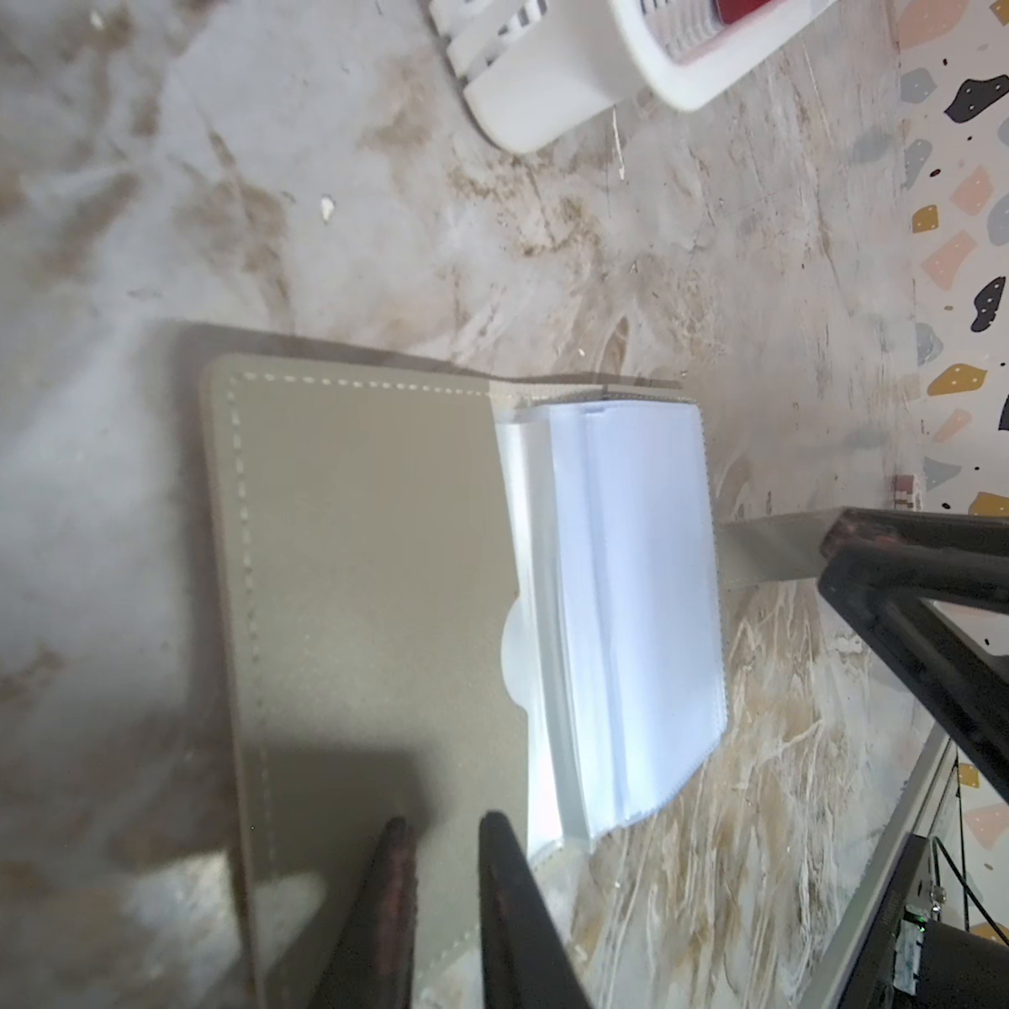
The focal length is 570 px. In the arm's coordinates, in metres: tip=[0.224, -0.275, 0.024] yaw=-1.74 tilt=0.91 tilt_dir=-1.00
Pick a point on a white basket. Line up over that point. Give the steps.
White basket: at (549, 60)
Where the gripper would land: (438, 841)
Gap right in the picture ~ 0.010 m
Gap up in the picture ~ 0.127 m
Picture right, in the arm's axes = (cos(yaw), sin(yaw)) = (cos(-1.74), sin(-1.74)) = (-0.168, -0.986)
Picture up, in the arm's axes = (-sin(yaw), cos(yaw)) = (0.986, -0.168)
Move = gap right * picture right + gap up * picture up = 0.010 * (-0.168, -0.986) + 0.127 * (0.986, -0.168) = (0.124, -0.031) m
Goal = tip + move = (0.224, -0.275) + (0.124, -0.031) = (0.348, -0.306) m
Length of the move = sqrt(0.124**2 + (-0.031)**2) = 0.128 m
Lined up to begin with (within 0.02 m)? 0.128 >= 0.02, so no
